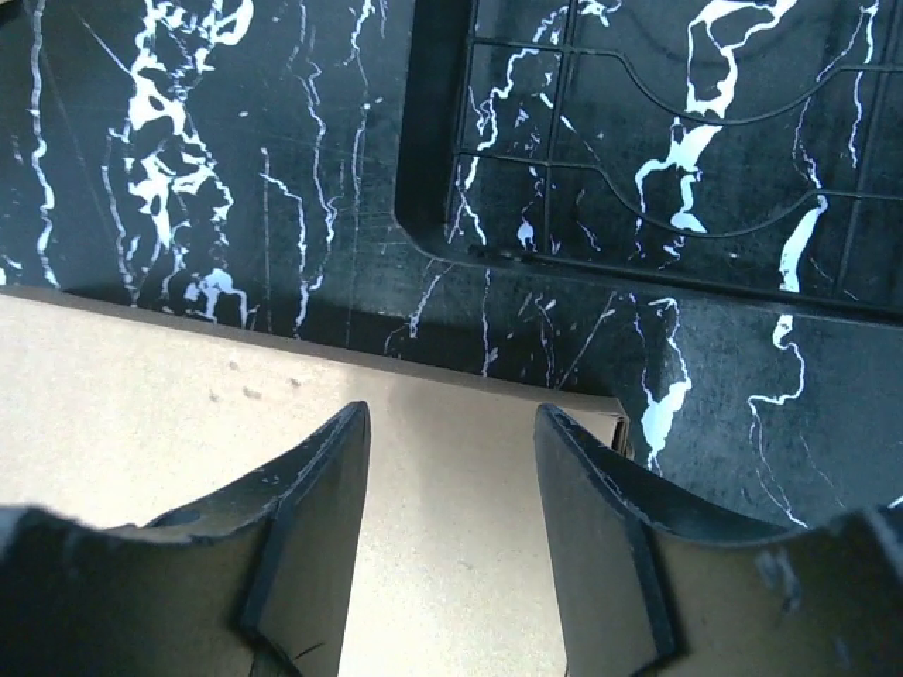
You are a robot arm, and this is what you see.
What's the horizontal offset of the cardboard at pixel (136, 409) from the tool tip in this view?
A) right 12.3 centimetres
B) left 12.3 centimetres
B
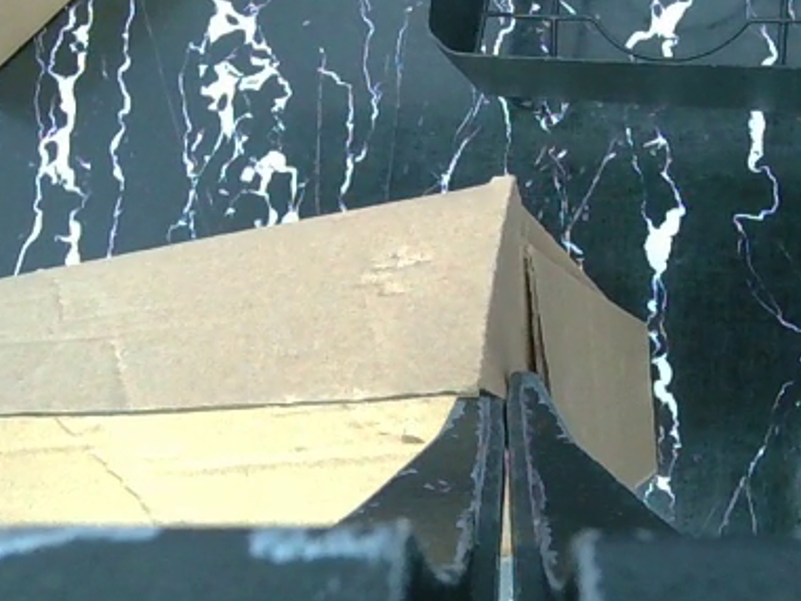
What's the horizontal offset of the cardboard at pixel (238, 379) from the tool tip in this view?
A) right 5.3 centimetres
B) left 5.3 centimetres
B
